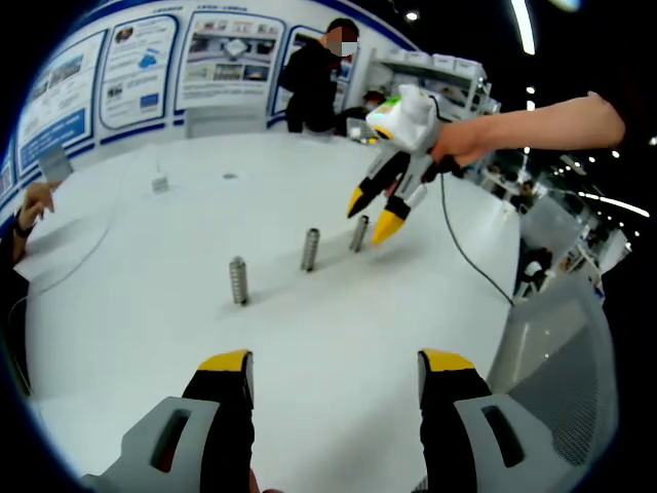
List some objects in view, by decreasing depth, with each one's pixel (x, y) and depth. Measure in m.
gray mesh chair: [215, 120], 0.771 m
small white box: [160, 184], 0.319 m
metal spring: [360, 230], 0.301 m
metal spring: [311, 243], 0.241 m
metal spring: [237, 268], 0.175 m

